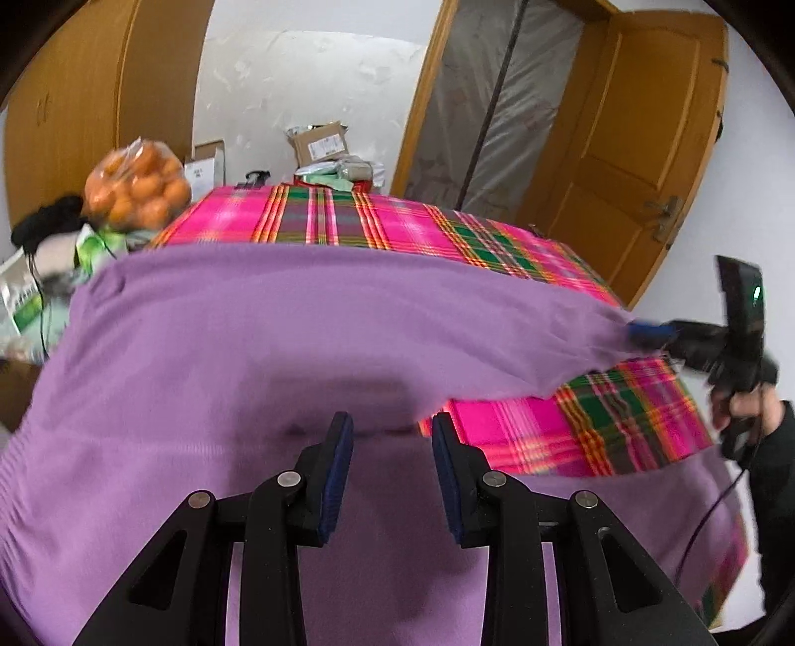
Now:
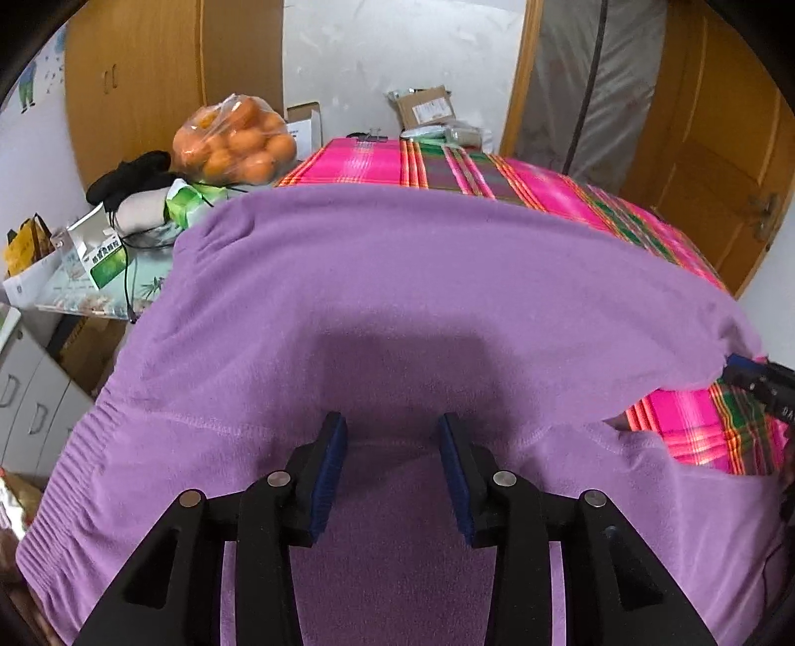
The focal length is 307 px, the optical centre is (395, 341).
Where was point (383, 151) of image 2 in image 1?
[252, 199]
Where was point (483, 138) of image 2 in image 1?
[374, 171]
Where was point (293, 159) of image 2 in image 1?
[188, 203]
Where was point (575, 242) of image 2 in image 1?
[402, 273]
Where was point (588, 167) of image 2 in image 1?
[484, 191]
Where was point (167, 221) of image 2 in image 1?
[77, 267]
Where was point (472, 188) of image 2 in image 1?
[318, 232]
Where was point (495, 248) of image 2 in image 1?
[310, 291]
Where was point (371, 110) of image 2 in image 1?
[271, 147]
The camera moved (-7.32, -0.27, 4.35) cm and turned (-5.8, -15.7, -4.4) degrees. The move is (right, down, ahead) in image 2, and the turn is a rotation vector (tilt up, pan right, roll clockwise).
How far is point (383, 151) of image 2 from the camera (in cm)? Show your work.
Match in image 1: (252, 199)
Lens distortion: too large to triangulate
Depth by eye ≈ 38.9 cm
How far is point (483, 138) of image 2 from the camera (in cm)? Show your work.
Match in image 1: (374, 171)
Lens distortion: too large to triangulate
Depth by eye ≈ 92.9 cm
